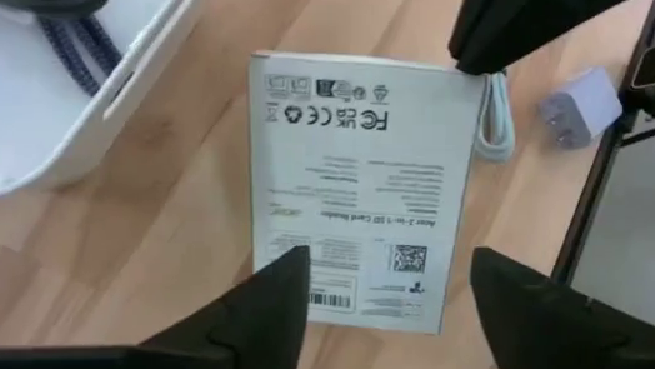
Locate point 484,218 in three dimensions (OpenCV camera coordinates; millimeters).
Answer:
(101, 22, 252)

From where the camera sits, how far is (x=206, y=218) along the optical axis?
0.196 meters

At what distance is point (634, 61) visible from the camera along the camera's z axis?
31.2 cm

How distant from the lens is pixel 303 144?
0.506 ft

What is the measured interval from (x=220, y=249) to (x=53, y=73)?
102 mm

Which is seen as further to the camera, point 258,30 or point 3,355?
point 258,30

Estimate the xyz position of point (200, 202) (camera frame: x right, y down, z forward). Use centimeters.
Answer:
(-5.9, 0.8, 19.5)

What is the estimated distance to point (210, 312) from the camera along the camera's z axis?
0.070 meters

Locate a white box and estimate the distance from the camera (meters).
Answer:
(359, 190), 0.157 meters

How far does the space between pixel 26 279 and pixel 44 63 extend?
0.291ft

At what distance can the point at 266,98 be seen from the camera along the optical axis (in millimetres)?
150

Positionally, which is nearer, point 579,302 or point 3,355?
point 3,355

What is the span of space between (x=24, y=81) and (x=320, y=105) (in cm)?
12.4

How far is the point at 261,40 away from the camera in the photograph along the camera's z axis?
0.212 meters

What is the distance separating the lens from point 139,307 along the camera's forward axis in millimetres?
183

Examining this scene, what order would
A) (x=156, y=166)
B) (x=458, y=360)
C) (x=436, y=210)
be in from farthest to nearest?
(x=458, y=360)
(x=156, y=166)
(x=436, y=210)

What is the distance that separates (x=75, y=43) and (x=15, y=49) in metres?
0.021

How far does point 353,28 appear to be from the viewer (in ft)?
0.756
